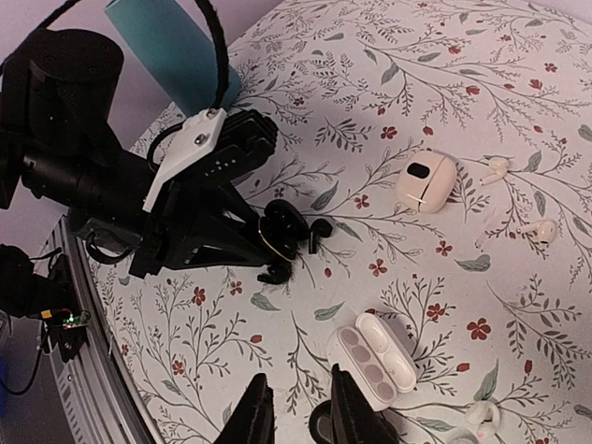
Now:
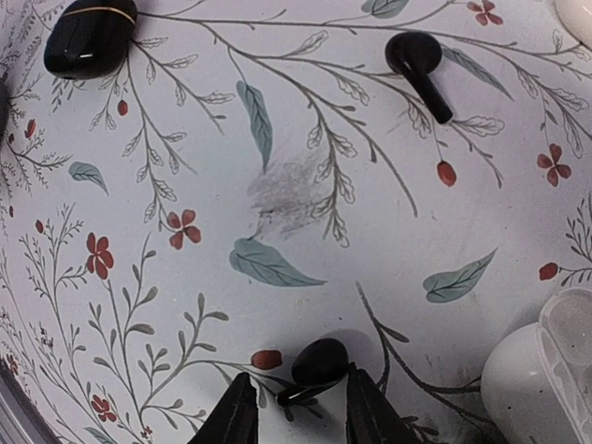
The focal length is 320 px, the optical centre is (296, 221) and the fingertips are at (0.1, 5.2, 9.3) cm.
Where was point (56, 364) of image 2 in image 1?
[158, 346]
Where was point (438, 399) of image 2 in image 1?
[318, 363]
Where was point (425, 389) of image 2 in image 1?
[313, 357]
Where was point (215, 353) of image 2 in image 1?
[238, 336]
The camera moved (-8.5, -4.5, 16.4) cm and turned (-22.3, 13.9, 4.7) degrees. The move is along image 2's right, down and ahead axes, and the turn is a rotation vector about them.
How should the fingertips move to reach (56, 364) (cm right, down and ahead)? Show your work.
Match in image 1: (158, 346)
Lens distortion: noticeable, but triangulation still works here
With the camera's turn undone = (158, 346) rotated by (22.3, -13.9, -4.7) degrees = (76, 237)
Disparity in y = 237 - 364 = -127 px
Pixels from centre = 237 - 221 = 16 px
Depth = (focal length * move down - pixels from centre * move ahead) / disparity = (320 * (-4.5) - 16 * 16.4) / (-127) = (-1440 - 262.4) / (-127) = -1702.4 / (-127) = 13.4 cm
Right of the camera ~ -13.8 cm
Down from the camera ~ 8.2 cm
From the fingertips = (right, down, depth) - fingertips = (-13.8, 8.2, 13.4) - (0.1, 5.2, 9.3) = (-13.9, 3.0, 4.1) cm
Is that point where the fingertips would close? no
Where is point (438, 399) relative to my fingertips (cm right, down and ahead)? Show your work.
Match in image 1: (318, 363)
Lens distortion: too large to triangulate
Depth ~ 8.8 cm
Right of the camera ~ 4.7 cm
Down from the camera ~ 6.0 cm
From the fingertips = (right, down, depth) - fingertips = (4.7, 6.0, 8.8) - (0.1, 5.2, 9.3) = (4.6, 0.8, -0.5) cm
Is that point where the fingertips would close? maybe
